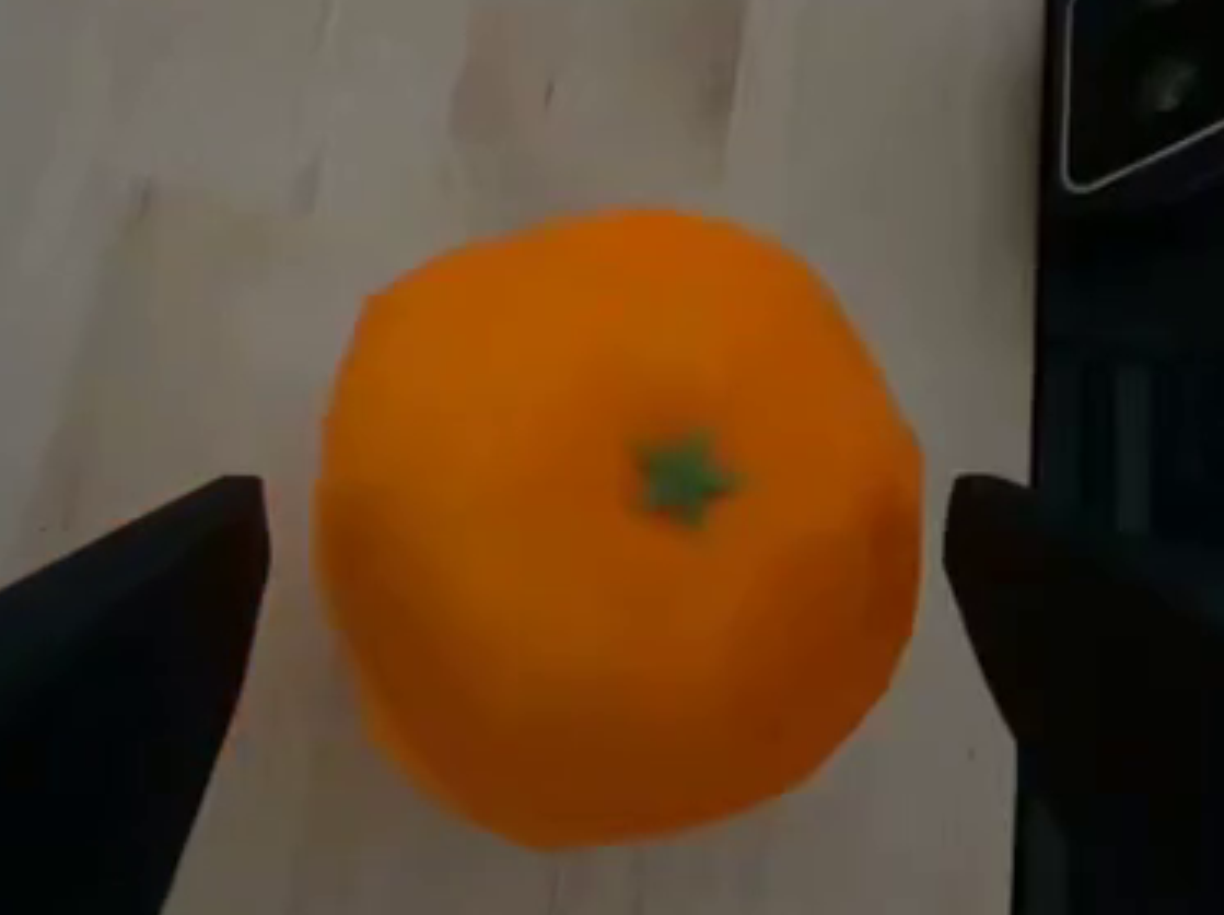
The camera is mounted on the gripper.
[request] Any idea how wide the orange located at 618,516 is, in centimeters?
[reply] 6.9 centimeters
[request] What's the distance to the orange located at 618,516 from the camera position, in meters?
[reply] 0.108 meters
